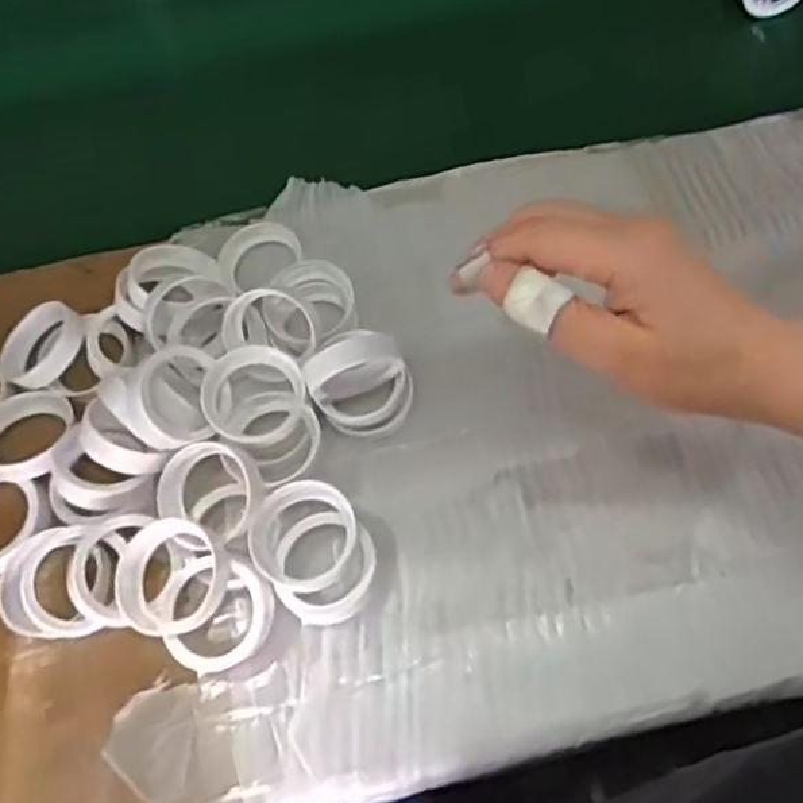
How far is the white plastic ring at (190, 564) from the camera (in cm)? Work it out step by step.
Edges: (171, 517), (171, 636)
True span: about 5.9 cm
Span in pixels = 636 - 517 = 119 px
Focal length: about 820 px
Distance from the camera = focal length * true span / span in pixels = 820 * 5.9 / 119 = 40.7 cm
